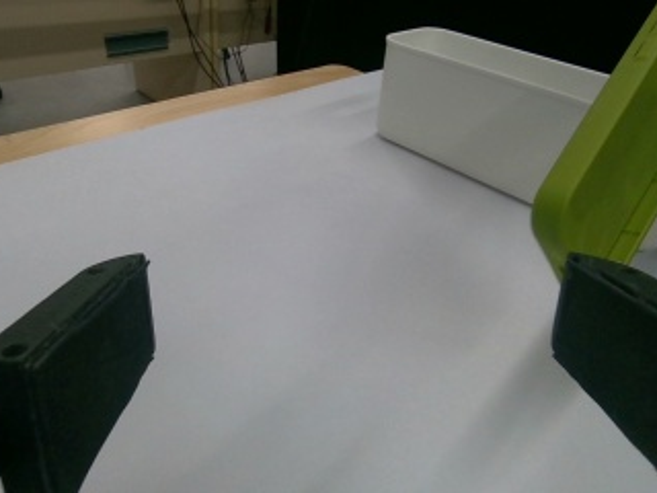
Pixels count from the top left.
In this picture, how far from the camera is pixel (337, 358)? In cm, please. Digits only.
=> 23.4
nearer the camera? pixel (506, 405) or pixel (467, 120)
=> pixel (506, 405)
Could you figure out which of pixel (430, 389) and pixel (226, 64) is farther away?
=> pixel (226, 64)
